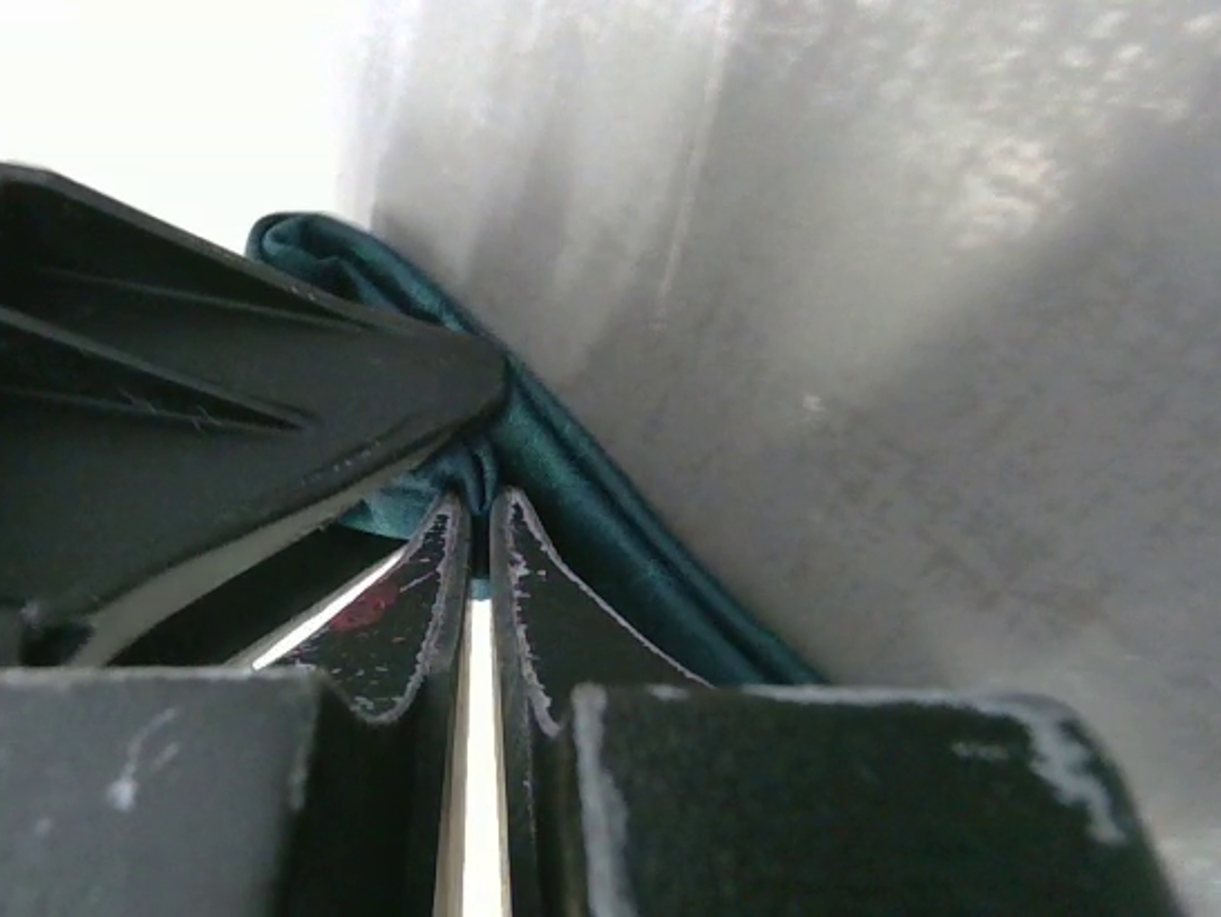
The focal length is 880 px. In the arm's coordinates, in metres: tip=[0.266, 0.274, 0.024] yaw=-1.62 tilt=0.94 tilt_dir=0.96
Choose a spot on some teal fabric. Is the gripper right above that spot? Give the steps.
Teal fabric: at (604, 531)
Where the gripper would land: (540, 481)
Offset right in the image ≈ 0.023 m
Offset up in the image ≈ 0.004 m
Image right, in the arm's axes = (cos(yaw), sin(yaw)) = (cos(-1.62), sin(-1.62)) = (-0.049, -0.999)
Image up, in the arm's axes = (-sin(yaw), cos(yaw)) = (0.999, -0.049)
Move = offset right * image right + offset up * image up = 0.023 * (-0.049, -0.999) + 0.004 * (0.999, -0.049) = (0.003, -0.023) m
Goal = tip + move = (0.266, 0.274) + (0.003, -0.023) = (0.269, 0.251) m
Distance to move = sqrt(0.003^2 + (-0.023)^2) = 0.023 m
Lined up (within 0.02 m)? 0.023 >= 0.02, so no
